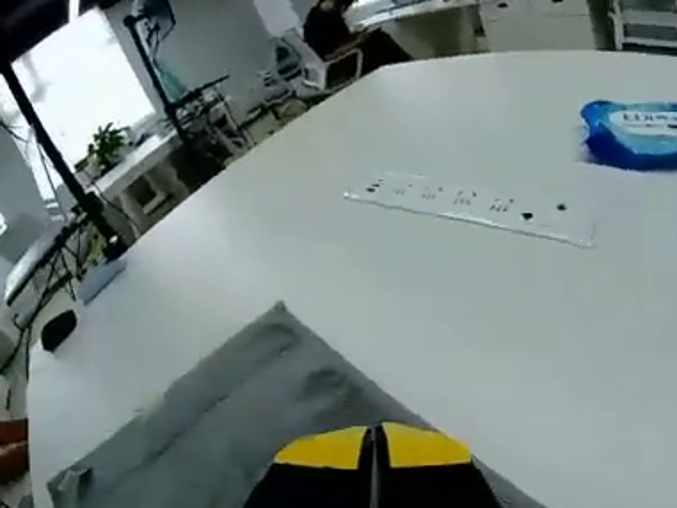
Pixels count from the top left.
<question>How far back from the lens is the surface at (251, 324)?</question>
<answer>347 mm</answer>
<question>Where along the depth axis is the surface at (285, 194), counting from the camera?</question>
<answer>551 mm</answer>
<question>Can you estimate how far the surface at (436, 288) is from the surface at (553, 414)?</question>
<answer>138 mm</answer>
